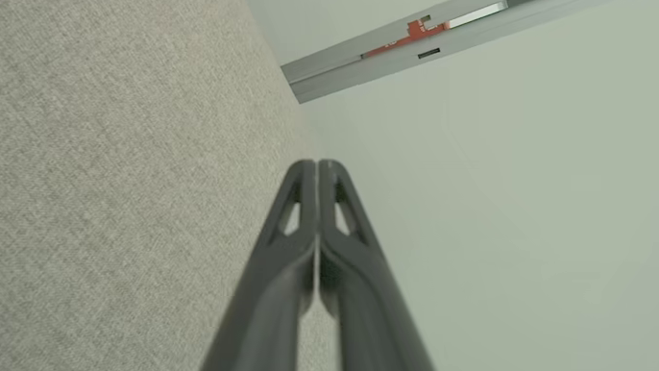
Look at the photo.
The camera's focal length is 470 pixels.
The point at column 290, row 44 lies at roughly 74.2 cm from the camera.
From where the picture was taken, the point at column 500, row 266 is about 97.5 cm away.
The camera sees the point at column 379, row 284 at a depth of 6.8 cm.
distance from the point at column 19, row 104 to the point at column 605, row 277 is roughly 105.7 cm
